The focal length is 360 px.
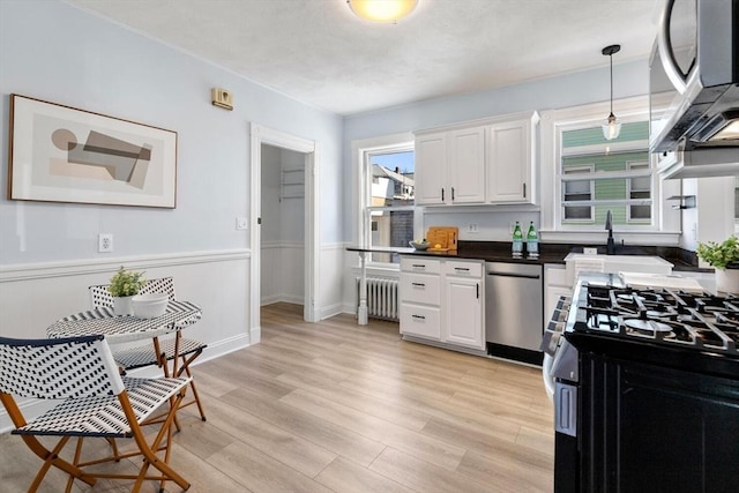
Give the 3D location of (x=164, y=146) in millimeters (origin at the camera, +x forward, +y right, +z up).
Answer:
(2854, -1635, 801)

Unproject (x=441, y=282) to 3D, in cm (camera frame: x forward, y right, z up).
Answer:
(346, 70, -35)

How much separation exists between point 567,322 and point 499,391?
1788mm

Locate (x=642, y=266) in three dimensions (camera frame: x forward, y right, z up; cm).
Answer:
(247, 188, -14)

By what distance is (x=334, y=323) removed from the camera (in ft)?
14.4

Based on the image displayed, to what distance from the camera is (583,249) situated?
3.22 m

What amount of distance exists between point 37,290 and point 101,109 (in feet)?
4.19

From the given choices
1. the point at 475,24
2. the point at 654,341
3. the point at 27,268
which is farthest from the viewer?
the point at 475,24

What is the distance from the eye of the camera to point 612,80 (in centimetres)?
320

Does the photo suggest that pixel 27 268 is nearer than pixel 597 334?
No

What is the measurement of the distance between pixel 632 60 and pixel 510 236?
1818mm

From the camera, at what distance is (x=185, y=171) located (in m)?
3.03

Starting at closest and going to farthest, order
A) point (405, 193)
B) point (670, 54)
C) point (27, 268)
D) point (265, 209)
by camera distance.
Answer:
1. point (670, 54)
2. point (27, 268)
3. point (405, 193)
4. point (265, 209)

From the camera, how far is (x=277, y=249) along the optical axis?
5832 mm

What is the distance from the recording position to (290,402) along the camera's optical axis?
245 centimetres

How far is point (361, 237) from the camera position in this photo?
480 cm

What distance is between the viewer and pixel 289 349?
138 inches

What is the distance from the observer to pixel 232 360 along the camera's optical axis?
3207 mm

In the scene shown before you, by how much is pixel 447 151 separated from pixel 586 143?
1.29 m

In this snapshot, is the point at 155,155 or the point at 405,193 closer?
the point at 155,155

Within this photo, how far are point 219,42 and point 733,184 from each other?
12.3 ft

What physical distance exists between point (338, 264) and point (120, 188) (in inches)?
108

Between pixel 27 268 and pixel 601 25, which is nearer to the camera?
pixel 27 268
